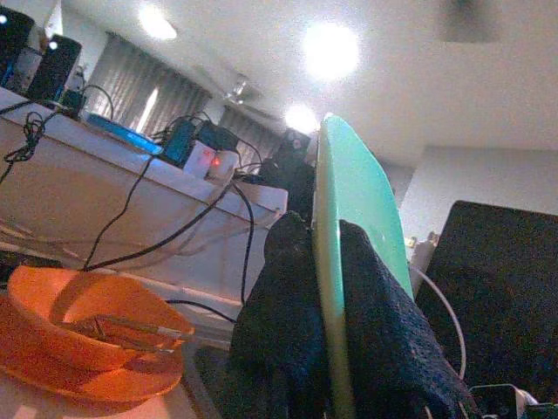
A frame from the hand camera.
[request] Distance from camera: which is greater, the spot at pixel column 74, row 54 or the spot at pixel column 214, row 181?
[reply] Probably the spot at pixel column 214, row 181.
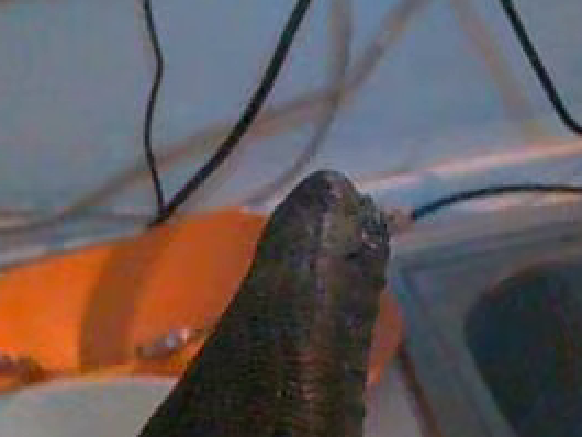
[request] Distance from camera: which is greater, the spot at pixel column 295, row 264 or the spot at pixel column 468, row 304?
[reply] Probably the spot at pixel column 468, row 304.
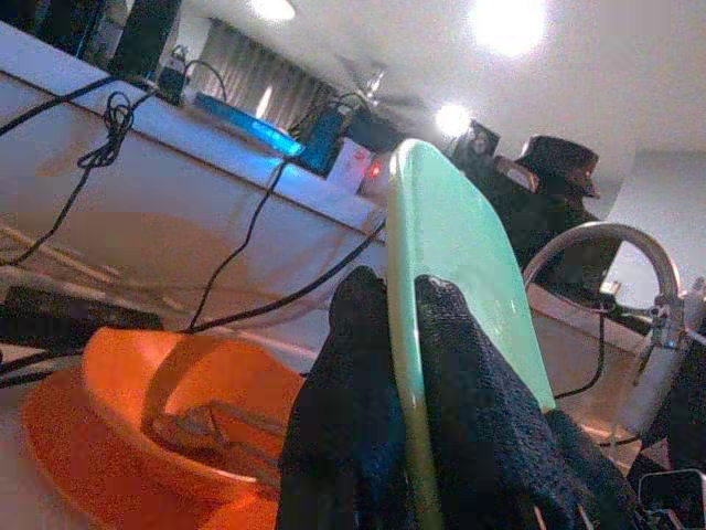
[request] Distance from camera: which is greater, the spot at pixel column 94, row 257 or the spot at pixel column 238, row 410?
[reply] Probably the spot at pixel column 94, row 257.
